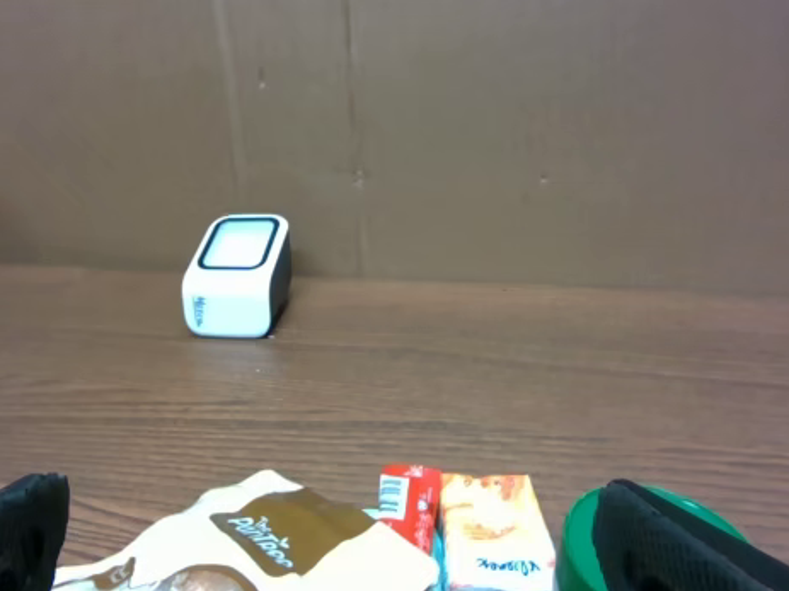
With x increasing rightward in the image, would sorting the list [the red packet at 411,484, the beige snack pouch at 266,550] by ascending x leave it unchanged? no
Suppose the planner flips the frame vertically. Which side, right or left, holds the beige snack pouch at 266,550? left
